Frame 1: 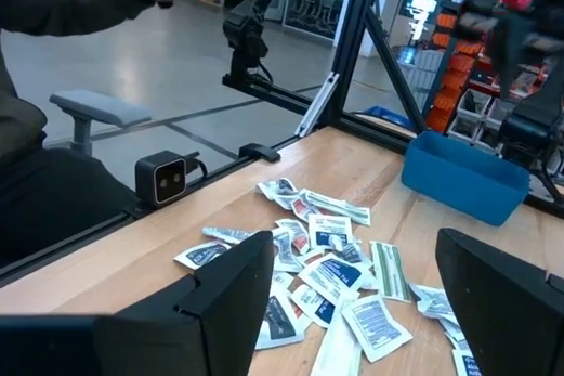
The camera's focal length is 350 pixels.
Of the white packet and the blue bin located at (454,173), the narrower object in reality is the white packet.
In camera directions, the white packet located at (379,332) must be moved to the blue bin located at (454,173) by 0.150 metres to the right, 0.142 metres up and 0.224 metres forward.
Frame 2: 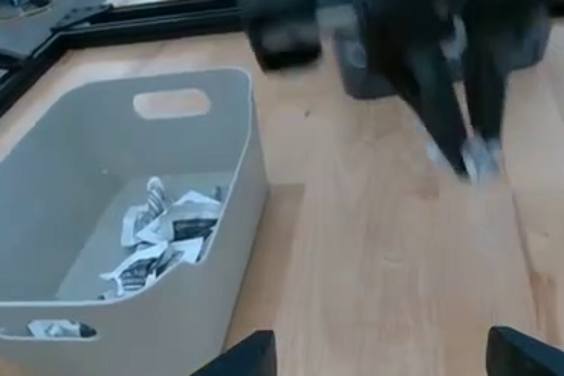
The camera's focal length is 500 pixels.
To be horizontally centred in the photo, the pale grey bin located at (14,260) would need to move right.
